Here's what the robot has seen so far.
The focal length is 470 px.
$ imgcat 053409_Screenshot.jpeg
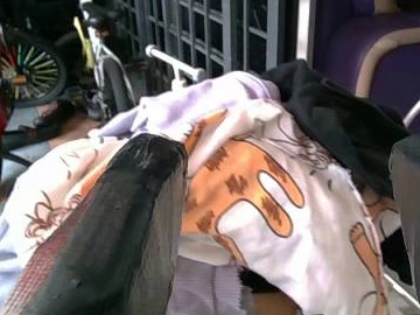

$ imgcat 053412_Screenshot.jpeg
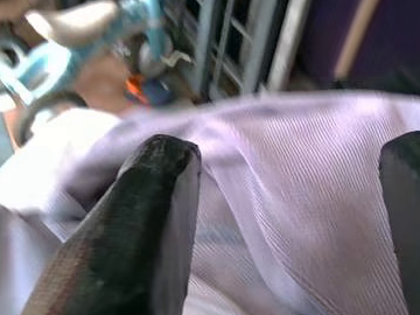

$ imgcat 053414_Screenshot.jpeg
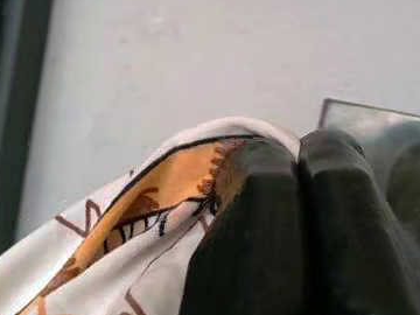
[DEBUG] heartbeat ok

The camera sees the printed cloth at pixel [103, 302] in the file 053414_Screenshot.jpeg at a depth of 0.105 m.
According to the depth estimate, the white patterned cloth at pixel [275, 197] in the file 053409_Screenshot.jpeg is 0.251 m from the camera.
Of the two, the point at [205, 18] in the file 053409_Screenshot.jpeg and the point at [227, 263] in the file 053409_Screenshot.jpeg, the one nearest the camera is the point at [227, 263] in the file 053409_Screenshot.jpeg.
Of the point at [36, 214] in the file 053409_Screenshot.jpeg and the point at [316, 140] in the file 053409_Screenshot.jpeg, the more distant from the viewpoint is the point at [316, 140] in the file 053409_Screenshot.jpeg.
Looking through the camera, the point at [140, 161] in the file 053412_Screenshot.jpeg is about 0.085 m away.
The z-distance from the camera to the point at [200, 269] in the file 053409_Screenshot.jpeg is 0.252 m.
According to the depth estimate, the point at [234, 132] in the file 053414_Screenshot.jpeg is 0.111 m from the camera.
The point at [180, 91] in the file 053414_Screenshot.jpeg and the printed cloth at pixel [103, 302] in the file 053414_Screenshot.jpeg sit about 0.444 m from each other.
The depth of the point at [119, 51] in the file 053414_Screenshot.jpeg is 0.554 m.
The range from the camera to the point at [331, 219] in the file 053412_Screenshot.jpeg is 0.116 m.
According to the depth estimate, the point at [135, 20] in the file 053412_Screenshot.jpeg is 1.155 m from the camera.
